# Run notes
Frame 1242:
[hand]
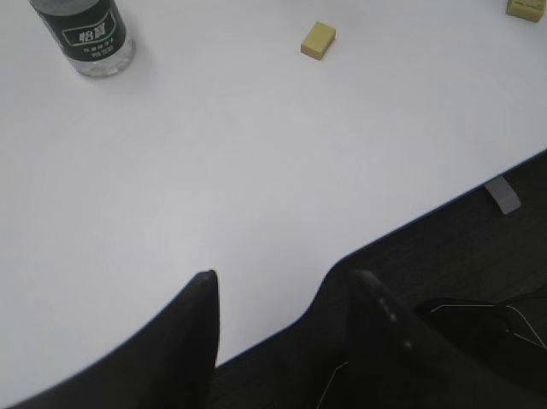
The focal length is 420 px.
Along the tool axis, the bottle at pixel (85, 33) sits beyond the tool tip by two hundred forty-six millimetres.
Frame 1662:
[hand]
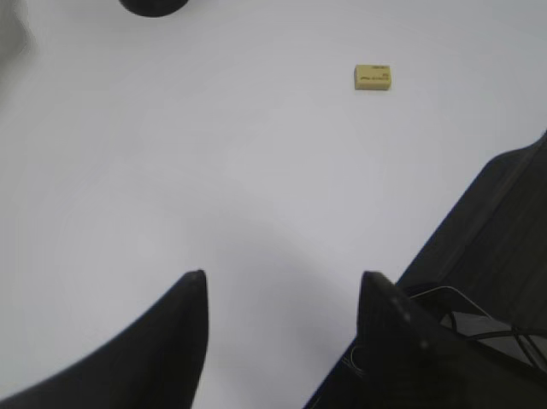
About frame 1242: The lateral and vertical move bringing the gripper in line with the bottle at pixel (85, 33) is one hundred forty-eight millimetres left and seventy-two millimetres up.
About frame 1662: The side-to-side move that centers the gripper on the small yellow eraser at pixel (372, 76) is eighty-six millimetres right.
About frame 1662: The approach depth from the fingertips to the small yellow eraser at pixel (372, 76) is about two hundred ninety-seven millimetres.
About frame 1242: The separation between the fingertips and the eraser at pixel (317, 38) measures three hundred nineteen millimetres.
